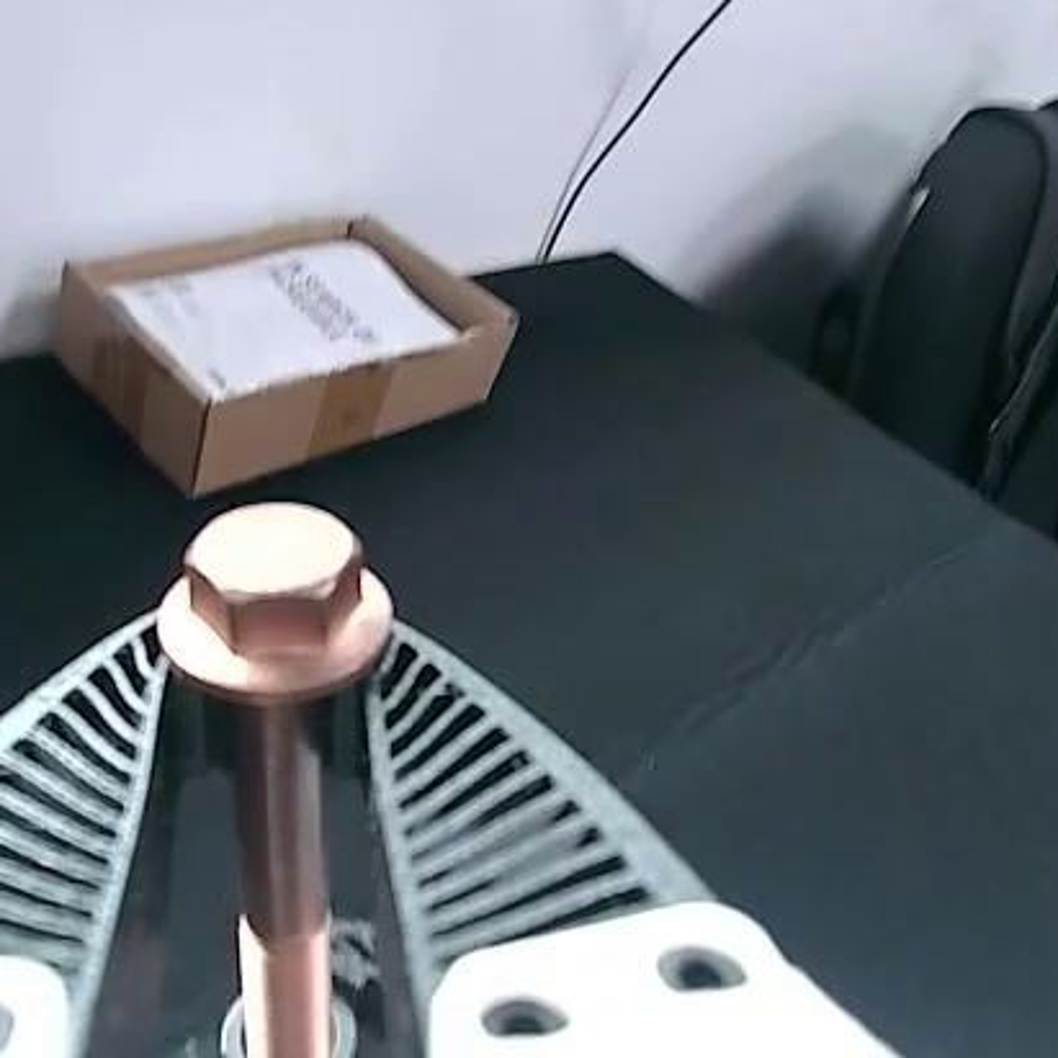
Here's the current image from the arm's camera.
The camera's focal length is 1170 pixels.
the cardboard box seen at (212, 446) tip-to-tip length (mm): 200
